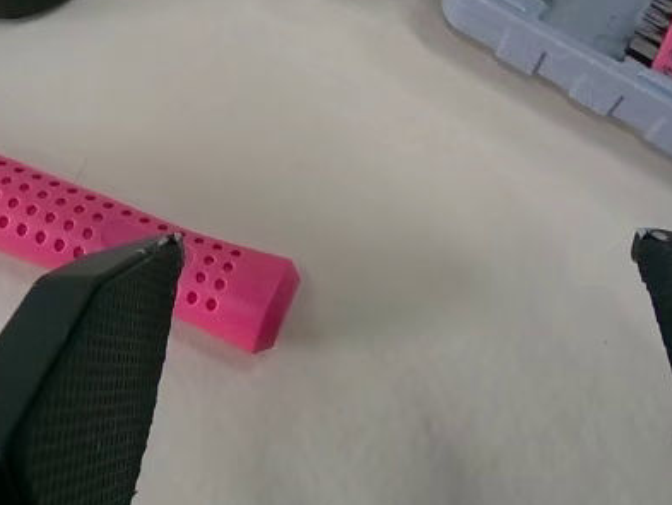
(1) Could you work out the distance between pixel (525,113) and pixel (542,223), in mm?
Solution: 38
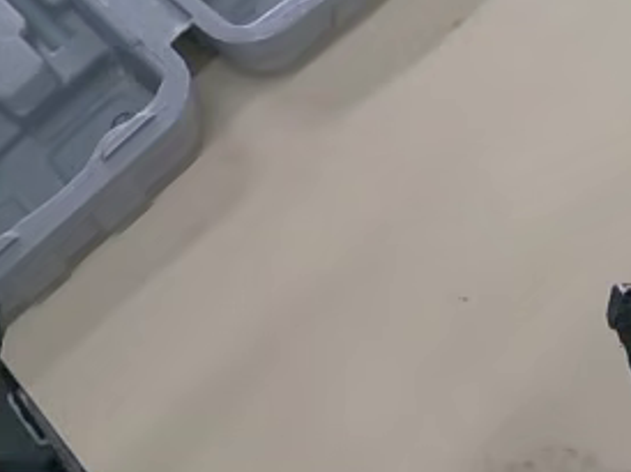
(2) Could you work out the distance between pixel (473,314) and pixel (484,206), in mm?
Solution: 26
